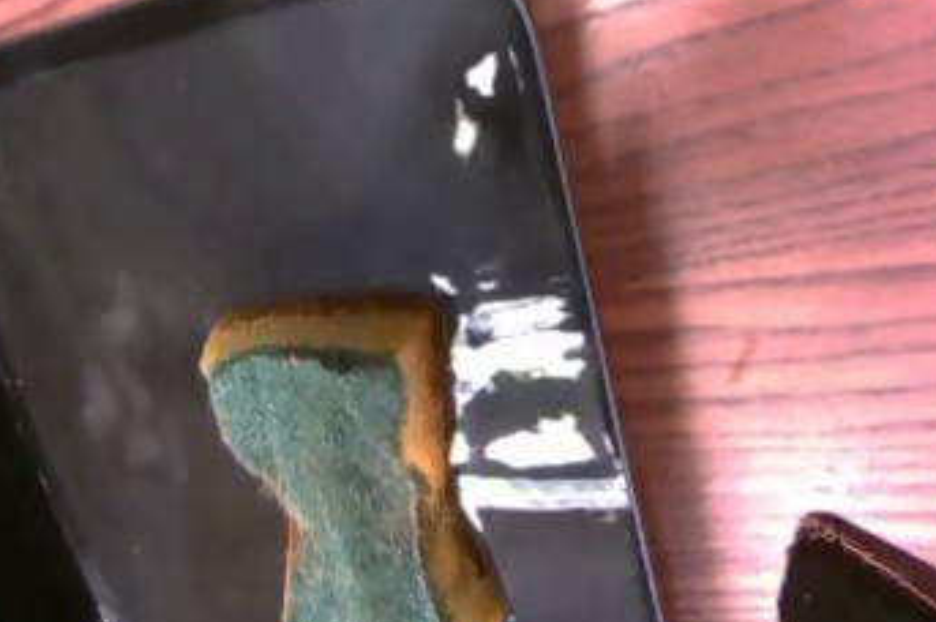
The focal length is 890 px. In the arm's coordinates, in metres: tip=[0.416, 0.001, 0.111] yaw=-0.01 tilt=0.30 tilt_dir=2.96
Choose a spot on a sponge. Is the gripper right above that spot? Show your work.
Sponge: pixel (323, 369)
Where the gripper would land: (509, 210)
Error right in the image ≈ -0.035 m
Error up in the image ≈ -0.030 m
Image right, in the arm's axes = (cos(yaw), sin(yaw)) = (cos(-0.01), sin(-0.01)) = (1.000, -0.010)
Image up, in the arm's axes = (-sin(yaw), cos(yaw)) = (0.010, 1.000)
Move = error right * image right + error up * image up = -0.035 * (1.000, -0.010) + (-0.030) * (0.010, 1.000) = (-0.035, -0.030) m
Target = tip + move = (0.416, 0.001) + (-0.035, -0.030) = (0.381, -0.029) m
Distance to move = sqrt((-0.035)^2 + (-0.030)^2) = 0.046 m
Lined up (within 0.02 m)? 0.046 >= 0.02, so no
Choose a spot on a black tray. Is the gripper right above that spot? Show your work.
Black tray: pixel (263, 140)
Where the gripper would land: (509, 210)
Error right in the image ≈ -0.059 m
Error up in the image ≈ 0.010 m
Image right, in the arm's axes = (cos(yaw), sin(yaw)) = (cos(-0.01), sin(-0.01)) = (1.000, -0.010)
Image up, in the arm's axes = (-sin(yaw), cos(yaw)) = (0.010, 1.000)
Move = error right * image right + error up * image up = -0.059 * (1.000, -0.010) + 0.010 * (0.010, 1.000) = (-0.059, 0.011) m
Target = tip + move = (0.416, 0.001) + (-0.059, 0.011) = (0.357, 0.012) m
Distance to move = sqrt((-0.059)^2 + 0.011^2) = 0.060 m
Lined up (within 0.02 m)? 0.060 >= 0.02, so no
